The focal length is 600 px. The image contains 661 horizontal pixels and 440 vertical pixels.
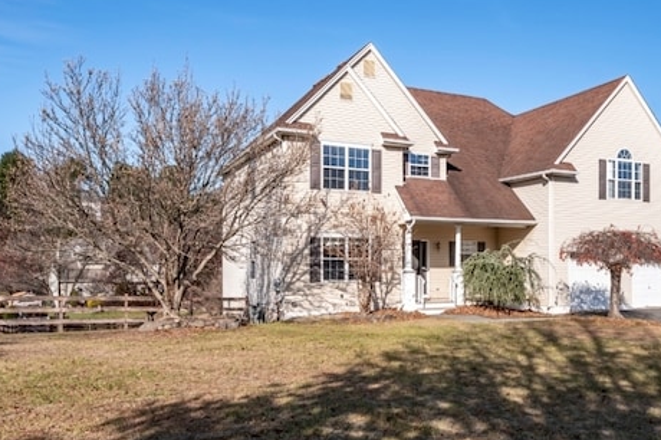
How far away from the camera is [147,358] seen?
1137 centimetres

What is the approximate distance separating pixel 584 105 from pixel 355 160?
9.98 meters

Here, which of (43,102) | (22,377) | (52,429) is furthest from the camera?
(43,102)

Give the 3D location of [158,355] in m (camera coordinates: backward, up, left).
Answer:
(-11.74, -2.62, 3.29)

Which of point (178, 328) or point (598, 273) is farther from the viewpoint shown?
point (598, 273)

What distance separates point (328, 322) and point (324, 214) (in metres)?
3.87

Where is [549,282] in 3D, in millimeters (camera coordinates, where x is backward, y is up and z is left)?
(-21583, -2294, -8066)

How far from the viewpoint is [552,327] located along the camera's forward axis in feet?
52.5

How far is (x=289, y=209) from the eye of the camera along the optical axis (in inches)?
774

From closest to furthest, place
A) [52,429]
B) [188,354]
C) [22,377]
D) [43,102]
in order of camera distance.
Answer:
1. [52,429]
2. [22,377]
3. [188,354]
4. [43,102]

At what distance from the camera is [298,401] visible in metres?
7.53

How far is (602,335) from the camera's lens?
1413 cm

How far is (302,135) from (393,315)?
6407mm

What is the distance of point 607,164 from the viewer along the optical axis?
74.3 feet

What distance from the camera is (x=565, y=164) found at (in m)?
21.6

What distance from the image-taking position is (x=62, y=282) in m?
27.2

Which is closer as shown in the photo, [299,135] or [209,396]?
[209,396]

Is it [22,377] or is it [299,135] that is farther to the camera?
[299,135]

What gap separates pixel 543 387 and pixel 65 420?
622 centimetres

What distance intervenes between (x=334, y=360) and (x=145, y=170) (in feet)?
26.2

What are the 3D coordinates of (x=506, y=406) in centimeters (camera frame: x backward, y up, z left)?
(-724, -231, -219)

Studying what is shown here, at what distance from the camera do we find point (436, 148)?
73.3ft

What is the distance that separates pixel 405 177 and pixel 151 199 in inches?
376
